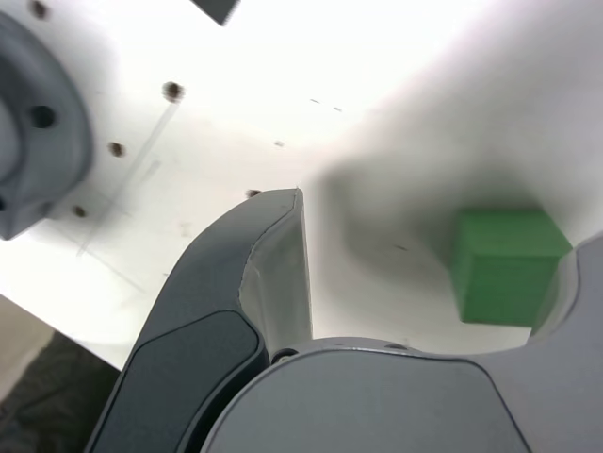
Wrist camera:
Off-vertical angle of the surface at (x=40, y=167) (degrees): 48
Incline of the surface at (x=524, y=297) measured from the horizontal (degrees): 3
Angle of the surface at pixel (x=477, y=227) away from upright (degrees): 1
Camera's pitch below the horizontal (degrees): 57
